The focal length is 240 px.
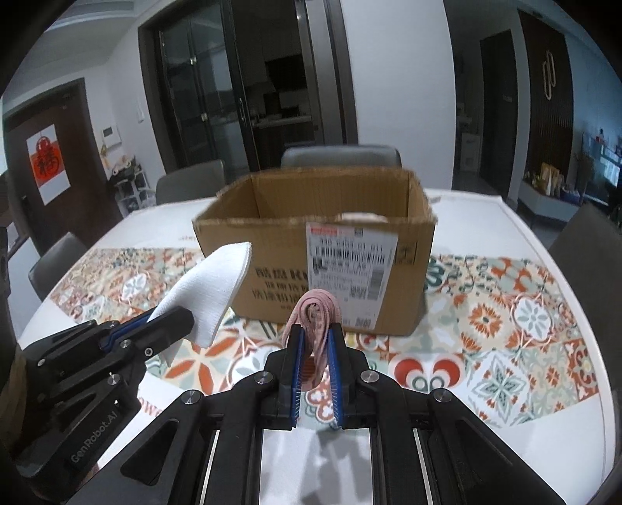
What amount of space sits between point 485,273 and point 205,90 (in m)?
1.930

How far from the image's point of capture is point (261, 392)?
69 mm

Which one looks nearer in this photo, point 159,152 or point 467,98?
point 159,152

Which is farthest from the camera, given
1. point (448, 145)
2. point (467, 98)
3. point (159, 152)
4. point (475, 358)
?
point (467, 98)

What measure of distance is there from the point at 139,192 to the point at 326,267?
2198mm

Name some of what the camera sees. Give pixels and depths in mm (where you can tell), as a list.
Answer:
- tiled tabletop [525,334]
- open cardboard box [272,248]: 214 mm
- folded pink cloth [316,314]: 121 mm

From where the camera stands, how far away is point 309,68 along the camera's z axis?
1.184m

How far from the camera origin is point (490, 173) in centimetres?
235.5

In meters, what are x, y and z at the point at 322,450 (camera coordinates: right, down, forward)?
(0.007, 0.169, 0.175)

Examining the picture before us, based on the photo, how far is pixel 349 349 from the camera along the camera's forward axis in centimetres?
9.7

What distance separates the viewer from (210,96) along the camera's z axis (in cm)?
128.9

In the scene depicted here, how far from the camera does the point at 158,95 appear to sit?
1243 mm

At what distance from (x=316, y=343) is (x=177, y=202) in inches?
36.26

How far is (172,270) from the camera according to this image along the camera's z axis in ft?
1.432

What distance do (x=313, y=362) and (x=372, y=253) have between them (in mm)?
107

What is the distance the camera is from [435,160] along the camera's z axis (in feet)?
3.921

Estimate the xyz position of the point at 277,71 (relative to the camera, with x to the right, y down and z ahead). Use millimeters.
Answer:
(-533, -2849, 2590)

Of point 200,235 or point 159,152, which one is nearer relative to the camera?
point 200,235
